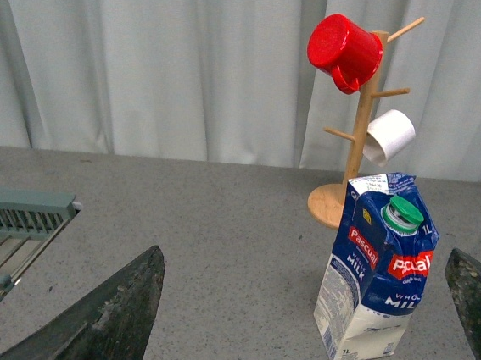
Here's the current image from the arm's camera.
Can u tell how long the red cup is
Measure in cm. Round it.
I'd put the red cup at 9 cm.
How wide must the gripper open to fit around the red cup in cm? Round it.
Something like 6 cm.
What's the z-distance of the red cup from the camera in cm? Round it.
Close to 40 cm.
